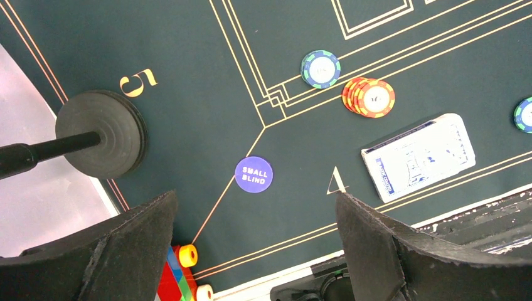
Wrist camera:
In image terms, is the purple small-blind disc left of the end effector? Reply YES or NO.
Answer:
YES
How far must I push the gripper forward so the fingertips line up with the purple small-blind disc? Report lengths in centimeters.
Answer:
12.5 cm
